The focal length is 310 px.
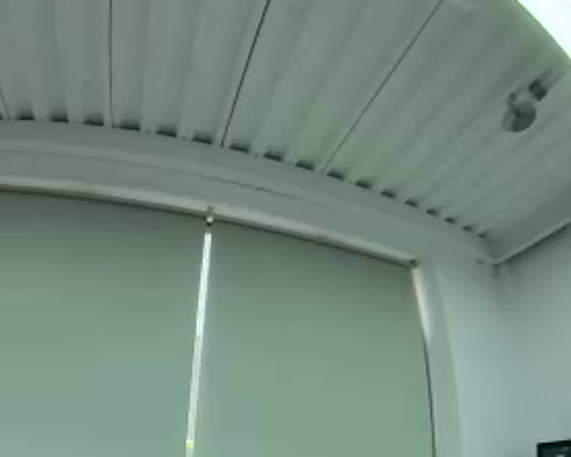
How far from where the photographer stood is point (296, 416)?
1565mm

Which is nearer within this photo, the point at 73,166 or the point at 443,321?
the point at 73,166

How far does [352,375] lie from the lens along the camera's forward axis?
187.8 centimetres

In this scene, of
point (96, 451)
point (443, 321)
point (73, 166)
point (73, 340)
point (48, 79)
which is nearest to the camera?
point (96, 451)

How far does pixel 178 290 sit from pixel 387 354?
1.52m

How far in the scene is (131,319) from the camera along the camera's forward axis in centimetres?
151.0

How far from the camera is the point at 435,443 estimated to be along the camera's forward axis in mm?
1841

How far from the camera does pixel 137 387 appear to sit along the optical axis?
130.2 centimetres

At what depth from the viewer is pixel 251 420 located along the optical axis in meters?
1.45

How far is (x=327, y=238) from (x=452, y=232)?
1221 millimetres

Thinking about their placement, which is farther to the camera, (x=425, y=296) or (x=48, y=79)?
(x=425, y=296)

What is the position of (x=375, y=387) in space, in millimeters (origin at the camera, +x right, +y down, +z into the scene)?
(639, 1017, 1894)

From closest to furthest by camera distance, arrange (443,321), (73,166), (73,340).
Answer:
1. (73,340)
2. (73,166)
3. (443,321)

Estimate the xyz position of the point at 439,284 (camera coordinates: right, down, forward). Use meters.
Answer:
(1.264, 0.397, 2.480)

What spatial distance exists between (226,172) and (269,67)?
695 millimetres

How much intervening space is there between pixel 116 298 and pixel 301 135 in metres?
1.54

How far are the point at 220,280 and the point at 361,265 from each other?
3.799 feet

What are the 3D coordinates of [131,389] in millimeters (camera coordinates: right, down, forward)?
(-767, 782, 1283)

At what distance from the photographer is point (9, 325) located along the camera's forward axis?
120.8 centimetres

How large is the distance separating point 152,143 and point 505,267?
335.0cm

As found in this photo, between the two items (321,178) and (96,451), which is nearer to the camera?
(96,451)

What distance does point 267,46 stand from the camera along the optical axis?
165.6 cm

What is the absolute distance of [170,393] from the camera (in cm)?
135.1
